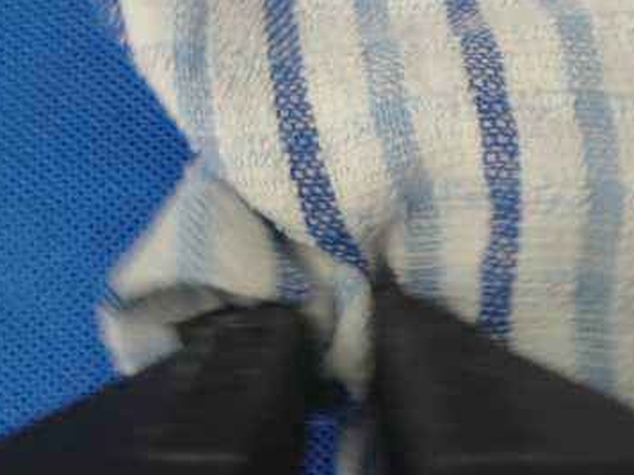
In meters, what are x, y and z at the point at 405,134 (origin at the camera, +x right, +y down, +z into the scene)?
(0.011, -0.013, 0.142)

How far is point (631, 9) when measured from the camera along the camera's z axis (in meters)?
0.148

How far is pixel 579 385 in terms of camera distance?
108 mm

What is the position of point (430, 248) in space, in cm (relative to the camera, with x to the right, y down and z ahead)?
(1.4, 0.1, 14.1)

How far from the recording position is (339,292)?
140 millimetres

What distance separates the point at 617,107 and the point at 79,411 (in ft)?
0.259

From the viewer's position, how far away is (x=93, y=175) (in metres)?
0.173

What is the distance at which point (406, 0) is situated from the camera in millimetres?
151

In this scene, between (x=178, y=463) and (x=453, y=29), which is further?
(x=453, y=29)

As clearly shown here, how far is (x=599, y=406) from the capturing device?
3.96 inches

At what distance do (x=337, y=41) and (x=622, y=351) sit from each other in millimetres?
53

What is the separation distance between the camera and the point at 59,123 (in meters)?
0.174

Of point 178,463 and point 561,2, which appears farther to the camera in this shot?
point 561,2

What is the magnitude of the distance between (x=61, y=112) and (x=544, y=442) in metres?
0.106

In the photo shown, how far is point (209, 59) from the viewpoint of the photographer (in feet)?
0.486

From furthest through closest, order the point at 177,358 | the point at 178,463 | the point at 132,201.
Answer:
the point at 132,201, the point at 177,358, the point at 178,463

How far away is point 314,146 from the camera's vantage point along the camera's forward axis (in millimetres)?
143

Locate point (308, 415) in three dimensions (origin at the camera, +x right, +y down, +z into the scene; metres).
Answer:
(-0.001, 0.023, 0.148)

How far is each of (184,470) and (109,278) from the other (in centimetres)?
8.6

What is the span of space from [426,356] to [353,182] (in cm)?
3.0

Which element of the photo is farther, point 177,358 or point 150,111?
point 150,111

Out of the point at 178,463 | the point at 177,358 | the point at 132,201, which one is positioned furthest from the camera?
the point at 132,201
